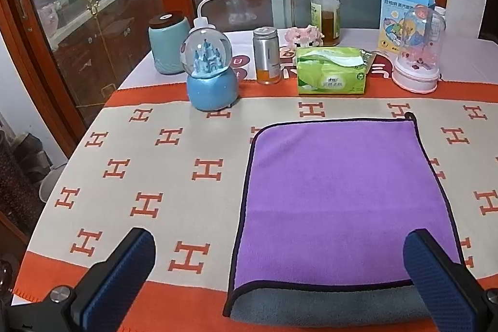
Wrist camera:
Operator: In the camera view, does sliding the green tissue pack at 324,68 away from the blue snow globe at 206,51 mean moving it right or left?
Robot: right
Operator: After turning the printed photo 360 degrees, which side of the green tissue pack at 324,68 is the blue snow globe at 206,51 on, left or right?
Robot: left
